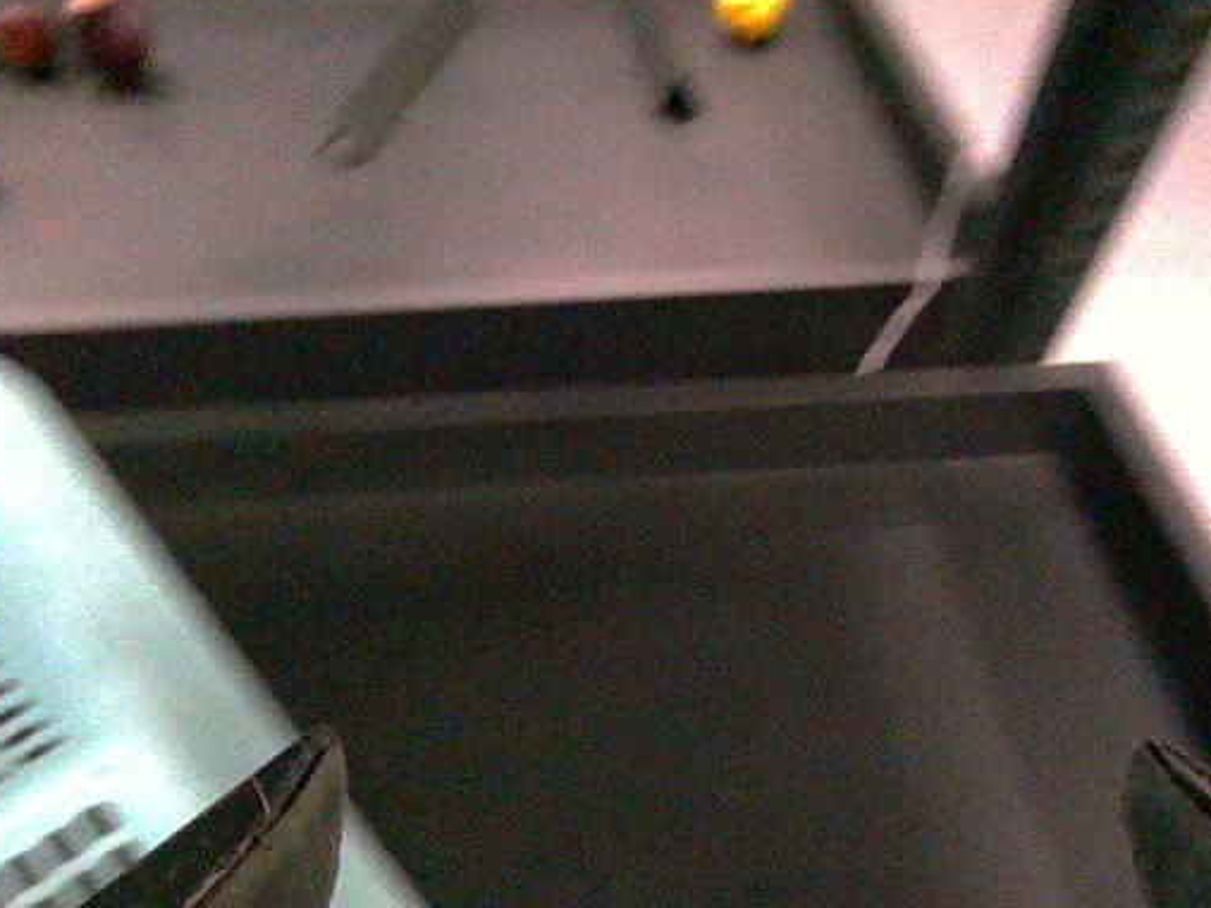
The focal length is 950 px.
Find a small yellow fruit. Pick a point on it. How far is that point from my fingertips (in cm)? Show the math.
Where the fingertips would meet: at (729, 770), depth ≈ 10.0 cm
Small yellow fruit: at (753, 20), depth ≈ 103.8 cm
Forward = object depth − fingertip depth = 103.8 − 10.0 = 93.8 cm
Right of the fingertips ≈ 10.0 cm
Down from the fingertips ≈ -61.2 cm
Straight-line distance = √(forward² + right² + down²) = √(93.8² + 10.0² + (-61.2)²) = 112.4 cm
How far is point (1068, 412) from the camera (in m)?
0.683
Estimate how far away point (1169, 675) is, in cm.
59.0
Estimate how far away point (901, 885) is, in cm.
51.0
